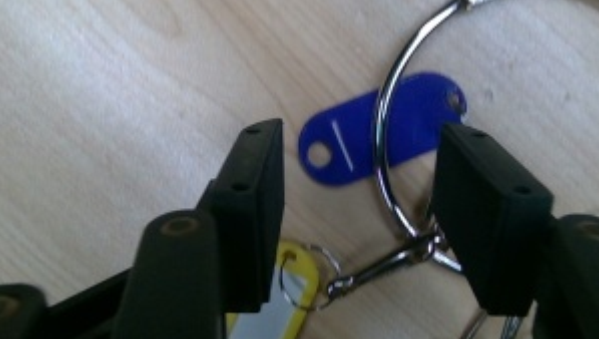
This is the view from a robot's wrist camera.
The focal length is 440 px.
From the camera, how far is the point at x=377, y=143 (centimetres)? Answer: 11.7 cm from the camera.
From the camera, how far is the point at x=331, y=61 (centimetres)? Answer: 11.9 cm from the camera.
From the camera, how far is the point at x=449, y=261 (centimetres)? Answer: 12.6 cm from the camera.
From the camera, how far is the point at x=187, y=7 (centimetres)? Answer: 11.7 cm from the camera.
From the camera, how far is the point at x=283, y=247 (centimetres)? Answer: 12.5 cm from the camera.
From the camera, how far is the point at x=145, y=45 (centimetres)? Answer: 11.9 cm from the camera.
